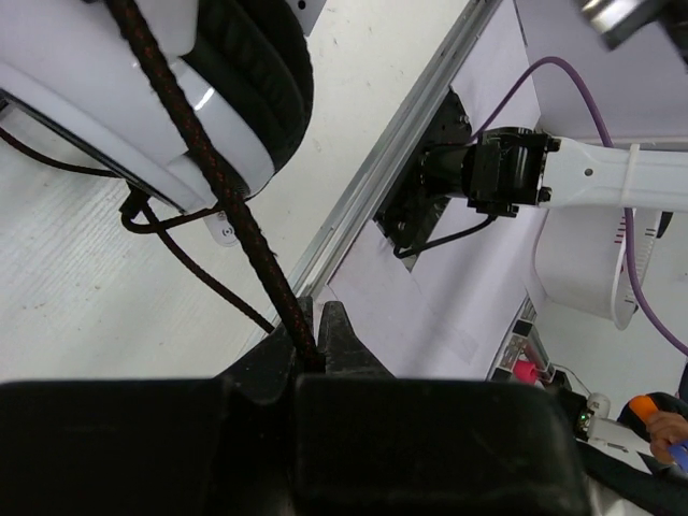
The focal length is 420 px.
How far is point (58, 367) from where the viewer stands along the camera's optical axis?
27.3cm

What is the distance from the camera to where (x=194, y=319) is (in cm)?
33.7

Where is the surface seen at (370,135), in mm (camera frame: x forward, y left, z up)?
(440, -36, 132)

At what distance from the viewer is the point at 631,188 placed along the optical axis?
0.360 metres

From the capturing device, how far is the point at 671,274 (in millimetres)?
2080

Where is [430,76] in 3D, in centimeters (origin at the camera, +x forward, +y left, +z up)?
(49.2, -11.1, 21.7)

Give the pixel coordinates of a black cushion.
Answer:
(231,102)

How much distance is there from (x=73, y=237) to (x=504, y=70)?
23.41 inches

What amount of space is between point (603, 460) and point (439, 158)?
87.1 cm

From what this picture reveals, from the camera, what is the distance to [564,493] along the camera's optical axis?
29 mm

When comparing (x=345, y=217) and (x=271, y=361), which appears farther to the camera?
(x=345, y=217)

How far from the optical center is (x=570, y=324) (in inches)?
84.55

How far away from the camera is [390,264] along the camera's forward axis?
0.506 meters

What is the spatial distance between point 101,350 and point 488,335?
64.5cm

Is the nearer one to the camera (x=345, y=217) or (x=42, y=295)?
(x=42, y=295)

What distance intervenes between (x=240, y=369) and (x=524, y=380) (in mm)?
943

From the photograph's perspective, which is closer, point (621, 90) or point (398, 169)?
point (398, 169)

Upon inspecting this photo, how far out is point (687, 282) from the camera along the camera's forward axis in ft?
6.692
